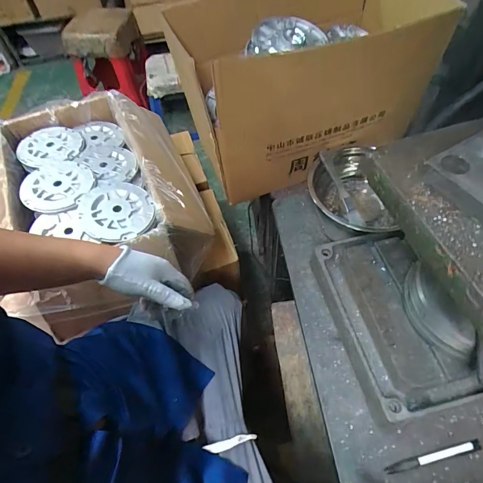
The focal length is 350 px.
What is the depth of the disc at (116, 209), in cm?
67.4
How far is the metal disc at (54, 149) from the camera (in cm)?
79.4
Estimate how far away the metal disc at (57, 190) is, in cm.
70.8
